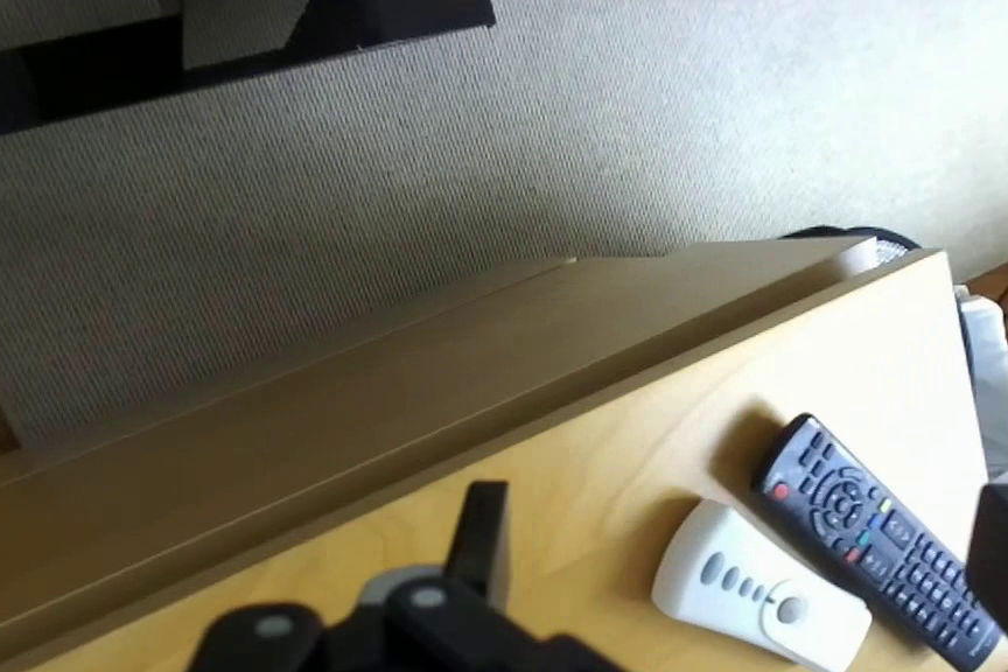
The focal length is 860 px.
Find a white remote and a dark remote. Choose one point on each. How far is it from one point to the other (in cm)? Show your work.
White remote: at (762, 589), depth ~ 41.7 cm
Dark remote: at (877, 543), depth ~ 45.2 cm
Offset in the image plane ~ 7.1 cm
Depth offset = 45.2 - 41.7 = 3.5 cm
Distance = sqrt(offset in the image plane**2 + depth offset**2) = sqrt(7.1**2 + 3.5**2) = 7.9 cm
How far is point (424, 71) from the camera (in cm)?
105.6
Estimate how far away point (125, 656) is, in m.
0.34
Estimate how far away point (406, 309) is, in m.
0.98
